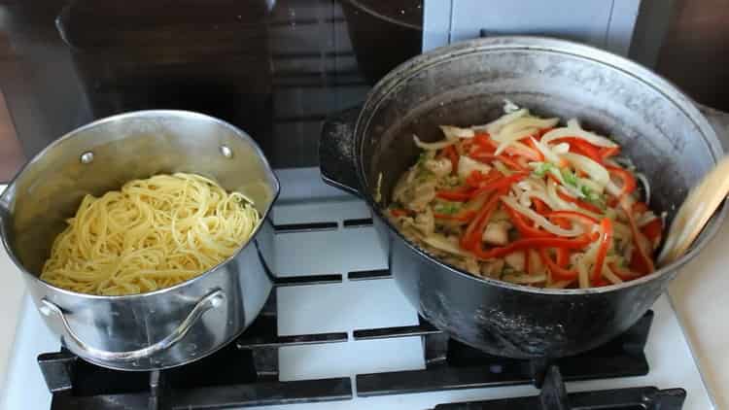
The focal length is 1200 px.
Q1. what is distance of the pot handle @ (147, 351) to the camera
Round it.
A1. 87 centimetres.

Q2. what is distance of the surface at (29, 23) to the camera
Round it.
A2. 97 centimetres.

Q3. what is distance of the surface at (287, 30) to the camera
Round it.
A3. 100 centimetres.

